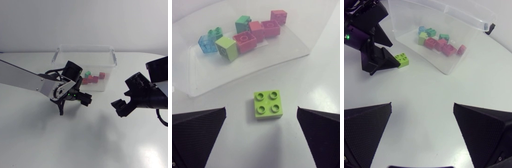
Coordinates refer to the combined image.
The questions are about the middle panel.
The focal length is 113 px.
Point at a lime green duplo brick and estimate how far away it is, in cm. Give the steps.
Location: (267, 104)
Endpoints: (254, 105), (281, 103)
Span in pixels = sqrt((281 - 254)^2 + (105 - 103)^2) = 27 px
Actual span: about 3.2 cm
Distance from the camera = focal length * actual span / span in pixels = 113 * 3.2 / 27 = 13.4 cm
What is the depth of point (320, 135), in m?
0.064
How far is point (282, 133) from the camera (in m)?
0.128
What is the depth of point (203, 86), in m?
0.167
